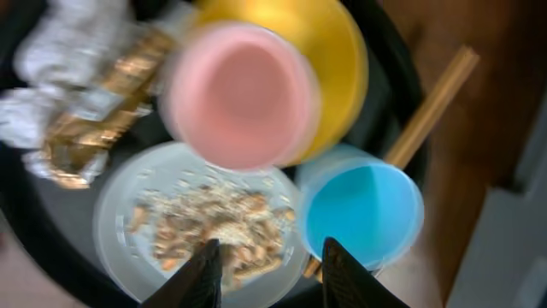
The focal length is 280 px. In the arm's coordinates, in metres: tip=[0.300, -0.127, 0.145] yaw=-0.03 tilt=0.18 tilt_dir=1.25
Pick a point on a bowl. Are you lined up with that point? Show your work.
Bowl: pixel (338, 61)
Where the gripper would land: (264, 146)
Error right in the picture ≈ 0.050 m
Error up in the picture ≈ 0.068 m
Picture right, in the arm's axes = (cos(yaw), sin(yaw)) = (cos(-0.03), sin(-0.03)) = (1.000, -0.030)
Picture up, in the arm's axes = (-sin(yaw), cos(yaw)) = (0.030, 1.000)
Move = error right · picture right + error up · picture up = 0.050 · (1.000, -0.030) + 0.068 · (0.030, 1.000) = (0.052, 0.067) m
New position = tip + move = (0.300, -0.127) + (0.052, 0.067) = (0.352, -0.060) m
Distance to move = √(0.052² + 0.067²) = 0.085 m
Lined up (within 0.02 m)? 0.085 ≥ 0.02, so no
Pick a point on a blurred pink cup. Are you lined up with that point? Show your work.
Blurred pink cup: pixel (244, 94)
Where the gripper would land: (264, 146)
Error right in the picture ≈ -0.016 m
Error up in the picture ≈ 0.044 m
Picture right, in the arm's axes = (cos(yaw), sin(yaw)) = (cos(-0.03), sin(-0.03)) = (1.000, -0.030)
Picture up, in the arm's axes = (-sin(yaw), cos(yaw)) = (0.030, 1.000)
Move = error right · picture right + error up · picture up = -0.016 · (1.000, -0.030) + 0.044 · (0.030, 1.000) = (-0.015, 0.044) m
New position = tip + move = (0.300, -0.127) + (-0.015, 0.044) = (0.285, -0.083) m
Distance to move = √((-0.015)² + 0.044²) = 0.046 m
Lined up (within 0.02 m)? 0.046 ≥ 0.02, so no
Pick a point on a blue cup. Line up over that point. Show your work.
Blue cup: pixel (362, 215)
Where the gripper would land: (264, 146)
Error right in the picture ≈ 0.078 m
Error up in the picture ≈ -0.049 m
Picture right, in the arm's axes = (cos(yaw), sin(yaw)) = (cos(-0.03), sin(-0.03)) = (1.000, -0.030)
Picture up, in the arm's axes = (-sin(yaw), cos(yaw)) = (0.030, 1.000)
Move = error right · picture right + error up · picture up = 0.078 · (1.000, -0.030) + (-0.049) · (0.030, 1.000) = (0.077, -0.051) m
New position = tip + move = (0.300, -0.127) + (0.077, -0.051) = (0.377, -0.178) m
Distance to move = √(0.077² + (-0.051)²) = 0.092 m
Lined up before the move (within 0.02 m)? 0.092 ≥ 0.02, so no
